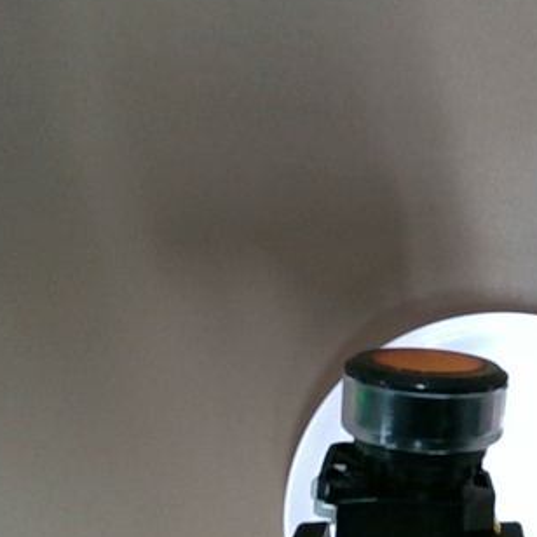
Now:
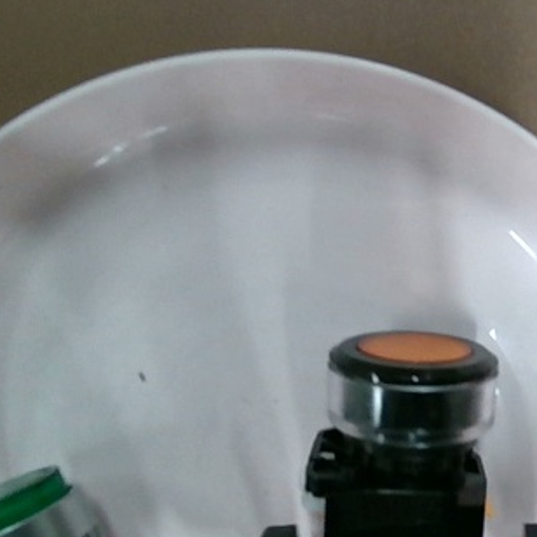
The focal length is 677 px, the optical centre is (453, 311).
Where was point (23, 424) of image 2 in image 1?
hidden
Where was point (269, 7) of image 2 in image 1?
[460, 281]
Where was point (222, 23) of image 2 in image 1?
[437, 292]
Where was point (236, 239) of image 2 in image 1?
hidden
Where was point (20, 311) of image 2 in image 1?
hidden
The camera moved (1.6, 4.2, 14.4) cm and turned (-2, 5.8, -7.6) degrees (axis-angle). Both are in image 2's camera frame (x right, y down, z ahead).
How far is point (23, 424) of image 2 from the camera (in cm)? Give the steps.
In image 1: hidden, so can't triangulate
Estimated depth ~ 15.1 cm
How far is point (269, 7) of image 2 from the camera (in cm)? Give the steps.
In image 1: (460, 281)
Lens distortion: small
Without the rotation = (460, 281) rotated by (2, -5.8, 7.6) degrees = (397, 254)
Disparity in y = 254 - 7 = 247 px
Pixels from centre = 254 - 311 = -57 px
Depth = (focal length * move down - pixels from centre * move ahead) / disparity = (677 * 4.2 - (-57) * 14.4) / 247 = (2843.4 - (-820.8)) / 247 = 3664.2 / 247 = 14.8 cm
